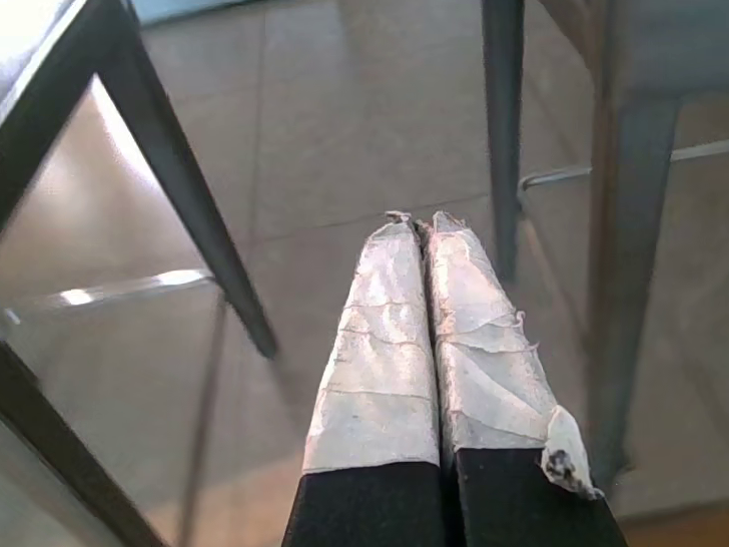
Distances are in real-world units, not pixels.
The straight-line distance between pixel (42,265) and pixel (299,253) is 0.51 m.
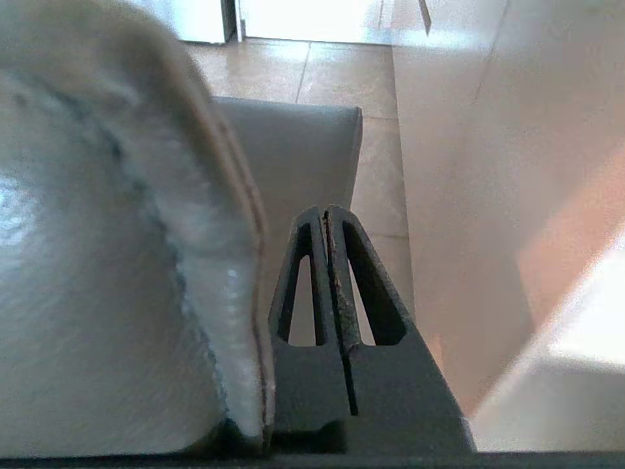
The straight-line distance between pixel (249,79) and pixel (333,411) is 1.47 m.
